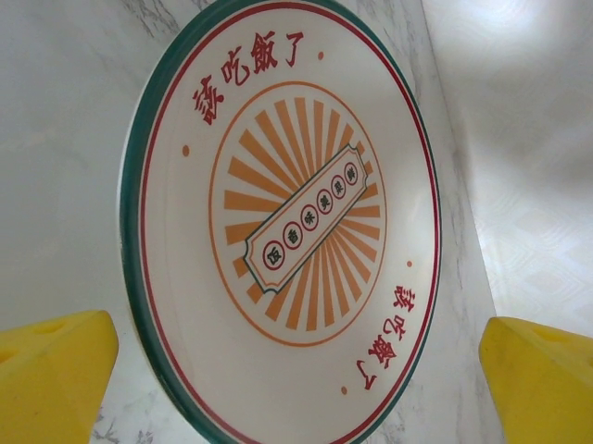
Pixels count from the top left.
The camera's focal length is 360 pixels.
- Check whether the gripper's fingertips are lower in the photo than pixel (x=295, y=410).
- no
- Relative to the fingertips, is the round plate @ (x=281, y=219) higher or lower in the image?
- higher
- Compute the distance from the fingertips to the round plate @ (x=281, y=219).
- 7.2 centimetres
